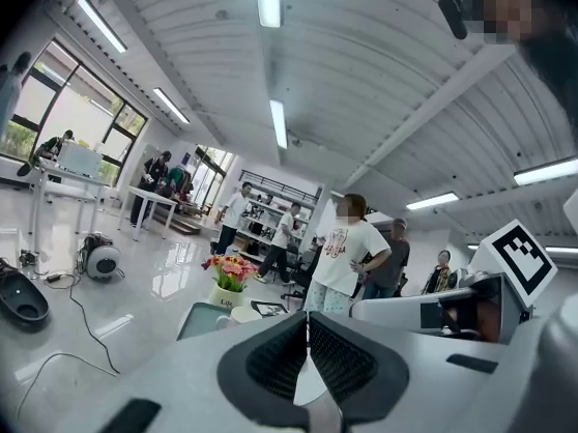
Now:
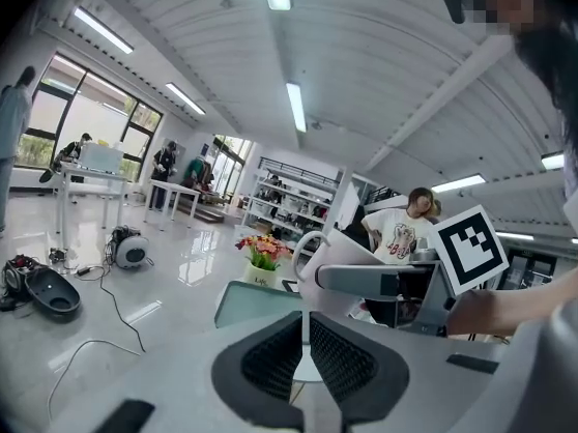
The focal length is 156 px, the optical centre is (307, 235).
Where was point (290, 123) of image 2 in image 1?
[272, 139]
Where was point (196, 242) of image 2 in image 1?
[171, 255]
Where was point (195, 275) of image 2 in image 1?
[168, 289]
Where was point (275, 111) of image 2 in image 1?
[258, 126]
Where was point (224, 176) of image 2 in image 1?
[203, 187]
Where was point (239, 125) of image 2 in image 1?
[222, 137]
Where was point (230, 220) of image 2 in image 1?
[207, 232]
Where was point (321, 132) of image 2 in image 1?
[302, 149]
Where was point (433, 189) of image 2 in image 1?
[408, 206]
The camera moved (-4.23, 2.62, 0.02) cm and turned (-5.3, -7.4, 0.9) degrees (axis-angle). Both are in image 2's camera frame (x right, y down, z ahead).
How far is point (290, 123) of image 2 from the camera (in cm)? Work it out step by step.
Match in image 1: (272, 139)
Lens distortion: too large to triangulate
Depth ≈ 306.5 cm
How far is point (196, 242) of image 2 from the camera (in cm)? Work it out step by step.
Match in image 1: (171, 255)
Lens distortion: too large to triangulate
Depth ≈ 229.0 cm
